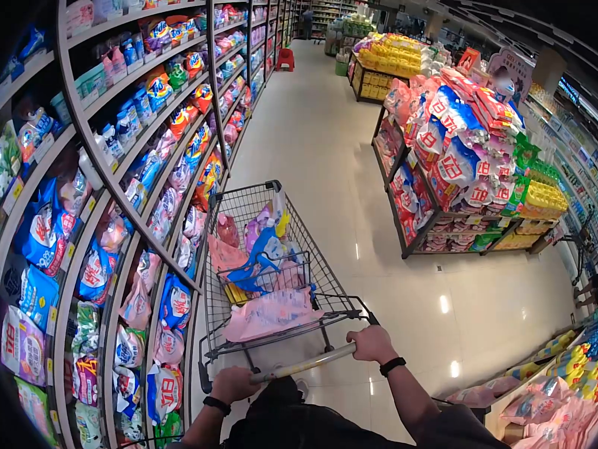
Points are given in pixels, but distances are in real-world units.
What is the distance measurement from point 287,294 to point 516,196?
1.819 metres

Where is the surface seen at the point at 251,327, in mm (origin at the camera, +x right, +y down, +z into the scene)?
(-149, 310, 639)

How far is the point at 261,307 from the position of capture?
0.704m

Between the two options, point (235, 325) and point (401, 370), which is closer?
point (401, 370)

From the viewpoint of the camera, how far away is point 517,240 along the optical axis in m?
1.663

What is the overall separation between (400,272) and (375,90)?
3251mm

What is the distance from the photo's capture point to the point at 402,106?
1.693 meters

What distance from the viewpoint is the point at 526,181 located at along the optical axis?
3.613 ft

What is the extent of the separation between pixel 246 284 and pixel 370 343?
1.528 ft

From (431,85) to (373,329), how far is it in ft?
6.979

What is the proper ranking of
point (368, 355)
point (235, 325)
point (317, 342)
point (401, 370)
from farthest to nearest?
1. point (317, 342)
2. point (235, 325)
3. point (368, 355)
4. point (401, 370)

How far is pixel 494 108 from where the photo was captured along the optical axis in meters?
0.973

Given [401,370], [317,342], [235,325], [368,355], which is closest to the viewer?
[401,370]

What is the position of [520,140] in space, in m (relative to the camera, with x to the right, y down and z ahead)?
(1.619, -0.629, 1.009)

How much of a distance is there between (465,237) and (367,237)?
0.884 metres

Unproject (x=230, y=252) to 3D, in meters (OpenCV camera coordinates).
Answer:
(-0.321, 0.129, 1.040)

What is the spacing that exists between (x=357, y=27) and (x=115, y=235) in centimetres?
786.8

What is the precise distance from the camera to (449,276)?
1.761m

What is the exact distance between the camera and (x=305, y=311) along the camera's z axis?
0.761 meters

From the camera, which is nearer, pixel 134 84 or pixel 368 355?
pixel 368 355

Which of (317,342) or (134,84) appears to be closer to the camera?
(134,84)

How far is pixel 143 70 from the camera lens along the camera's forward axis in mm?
714

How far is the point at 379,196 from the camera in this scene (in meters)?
2.199
